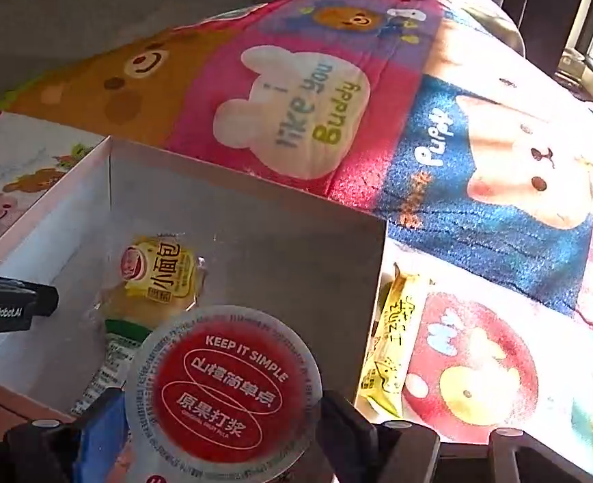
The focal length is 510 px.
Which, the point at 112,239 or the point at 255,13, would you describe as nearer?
the point at 112,239

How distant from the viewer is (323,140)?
44.3cm

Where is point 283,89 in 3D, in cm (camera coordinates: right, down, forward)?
(-1.0, -14.0, 46.0)

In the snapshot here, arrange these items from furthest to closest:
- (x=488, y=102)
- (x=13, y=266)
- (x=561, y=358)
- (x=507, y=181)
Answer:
(x=488, y=102)
(x=507, y=181)
(x=561, y=358)
(x=13, y=266)

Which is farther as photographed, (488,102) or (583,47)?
(583,47)

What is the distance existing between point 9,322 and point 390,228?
0.306 m

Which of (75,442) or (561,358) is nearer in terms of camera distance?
(75,442)

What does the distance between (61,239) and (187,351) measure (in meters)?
0.206

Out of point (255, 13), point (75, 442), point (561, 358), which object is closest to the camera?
point (75, 442)

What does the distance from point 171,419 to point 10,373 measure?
0.179m

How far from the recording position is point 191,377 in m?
0.125

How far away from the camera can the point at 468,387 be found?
0.315 meters

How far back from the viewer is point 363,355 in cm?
23.1

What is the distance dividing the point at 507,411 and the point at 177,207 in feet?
0.858

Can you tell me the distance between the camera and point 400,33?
1.793 ft

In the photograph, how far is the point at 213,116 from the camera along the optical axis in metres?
0.457

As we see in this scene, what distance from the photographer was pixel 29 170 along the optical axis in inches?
16.31

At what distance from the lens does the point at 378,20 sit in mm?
567

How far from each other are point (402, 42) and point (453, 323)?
1.068 ft

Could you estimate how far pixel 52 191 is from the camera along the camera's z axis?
27.3 centimetres

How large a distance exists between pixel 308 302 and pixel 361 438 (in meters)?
0.228

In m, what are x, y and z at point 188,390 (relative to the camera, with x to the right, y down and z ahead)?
(-0.027, 0.038, 0.124)

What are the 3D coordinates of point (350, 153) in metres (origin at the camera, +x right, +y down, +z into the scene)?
(0.048, -0.076, 0.437)
